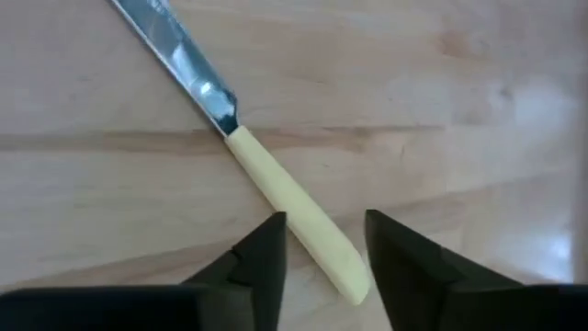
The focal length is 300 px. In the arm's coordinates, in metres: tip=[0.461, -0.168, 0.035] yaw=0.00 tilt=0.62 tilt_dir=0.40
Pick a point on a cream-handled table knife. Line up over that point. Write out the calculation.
Cream-handled table knife: at (277, 179)
Going straight down, the gripper lands at: (286, 205)
Error right in the picture ≈ -0.003 m
Error up in the picture ≈ 0.012 m
Picture right, in the arm's axes = (cos(yaw), sin(yaw)) = (cos(0.00), sin(0.00)) = (1.000, 0.000)
Picture up, in the arm's axes = (-sin(yaw), cos(yaw)) = (0.000, 1.000)
Move = error right × picture right + error up × picture up = -0.003 × (1.000, 0.000) + 0.012 × (0.000, 1.000) = (-0.003, 0.012) m
Target = tip + move = (0.461, -0.168) + (-0.003, 0.012) = (0.458, -0.156) m
Length of the move = √((-0.003)² + 0.012²) = 0.012 m
Lined up to begin with (within 0.02 m)? 0.012 < 0.02, so yes
